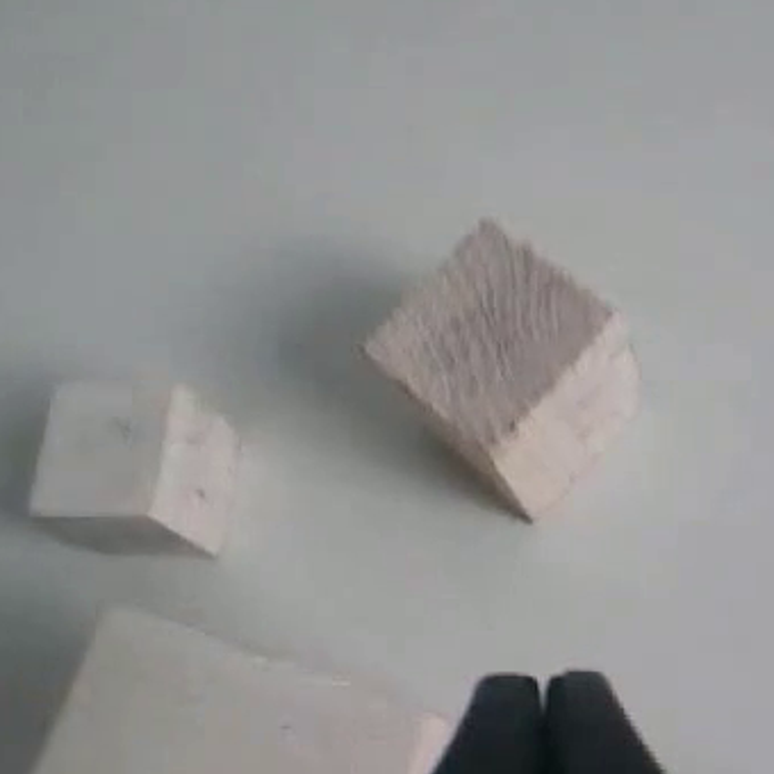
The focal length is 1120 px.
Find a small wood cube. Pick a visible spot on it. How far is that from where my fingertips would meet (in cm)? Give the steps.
Where the fingertips would meet: at (544, 762), depth: about 12.0 cm
Small wood cube: at (511, 353), depth: about 28.8 cm
Forward = object depth - fingertip depth = 28.8 - 12.0 = 16.8 cm
Right of the fingertips: about -0.6 cm
Down from the fingertips: about -5.8 cm
Straight-line distance = sqrt(forward^2 + right^2 + down^2) = sqrt(16.8^2 + (-0.6)^2 + (-5.8)^2) = 17.8 cm
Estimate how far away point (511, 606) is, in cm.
31.6
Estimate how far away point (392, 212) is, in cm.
37.6
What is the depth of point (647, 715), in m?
0.296
